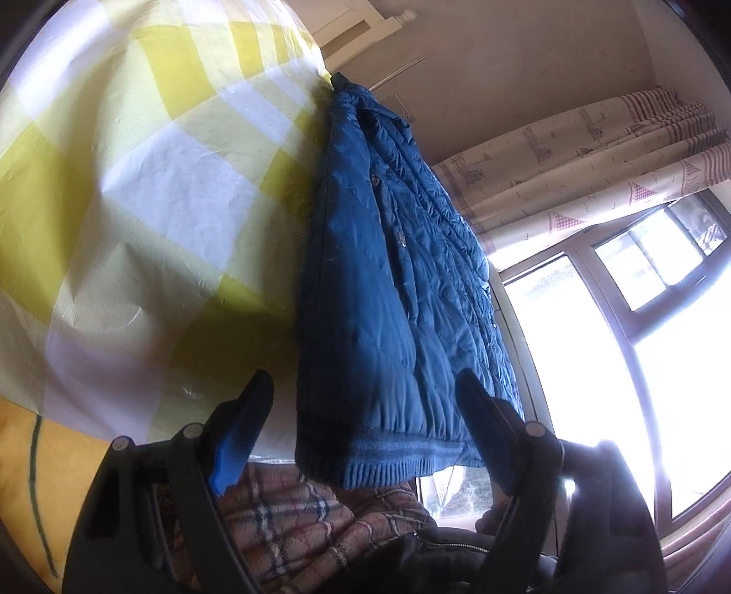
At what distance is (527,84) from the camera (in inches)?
36.09

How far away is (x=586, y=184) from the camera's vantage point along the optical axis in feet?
2.26

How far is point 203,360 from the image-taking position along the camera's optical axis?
0.09 meters

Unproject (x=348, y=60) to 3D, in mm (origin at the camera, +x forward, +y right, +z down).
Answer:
(866, -69, -1008)

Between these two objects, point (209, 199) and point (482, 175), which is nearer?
point (209, 199)

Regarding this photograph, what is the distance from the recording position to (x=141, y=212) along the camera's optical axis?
0.06 meters

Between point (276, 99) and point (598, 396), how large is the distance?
126.7 centimetres

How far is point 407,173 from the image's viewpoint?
36.9 centimetres

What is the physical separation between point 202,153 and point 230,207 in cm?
3.1

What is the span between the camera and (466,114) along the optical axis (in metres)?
1.10

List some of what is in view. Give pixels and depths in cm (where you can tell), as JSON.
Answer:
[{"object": "yellow-and-white checked cloth", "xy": [150, 191], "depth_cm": 6.9}, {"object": "blue quilted jacket", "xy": [393, 292]}]

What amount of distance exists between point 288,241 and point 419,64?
1313mm

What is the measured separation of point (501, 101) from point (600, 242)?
83.9cm

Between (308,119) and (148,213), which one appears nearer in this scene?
(148,213)

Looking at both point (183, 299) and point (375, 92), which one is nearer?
point (183, 299)

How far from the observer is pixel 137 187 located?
0.210 ft

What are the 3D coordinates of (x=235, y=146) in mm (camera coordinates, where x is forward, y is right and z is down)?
(115, -64, -76)

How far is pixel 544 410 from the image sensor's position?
582 millimetres
